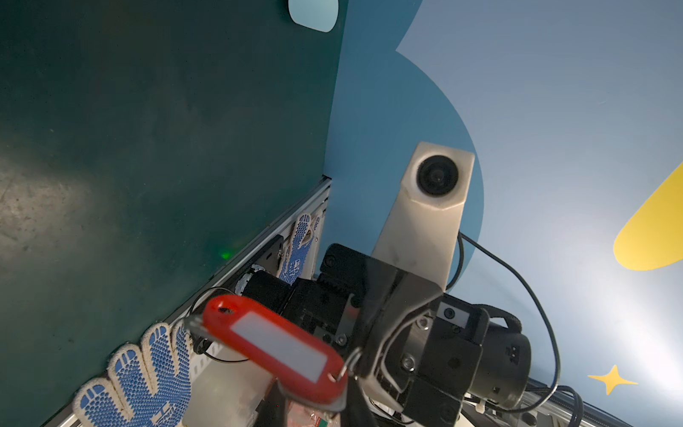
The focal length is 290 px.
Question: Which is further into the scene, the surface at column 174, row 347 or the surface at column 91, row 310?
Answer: The surface at column 174, row 347

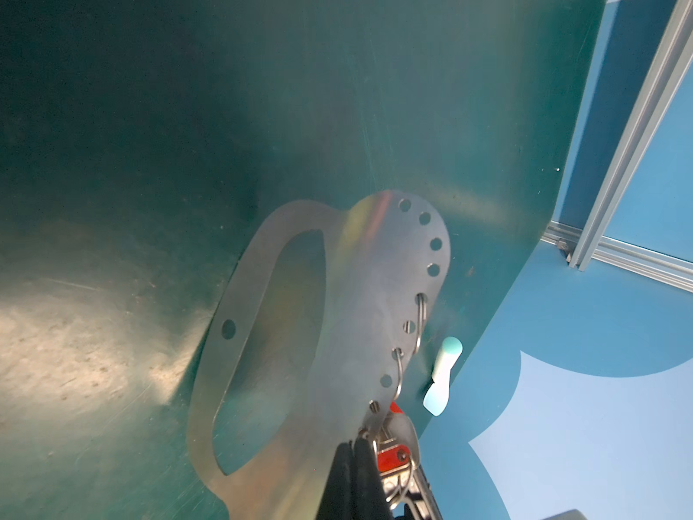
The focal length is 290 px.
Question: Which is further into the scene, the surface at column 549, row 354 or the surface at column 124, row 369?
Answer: The surface at column 549, row 354

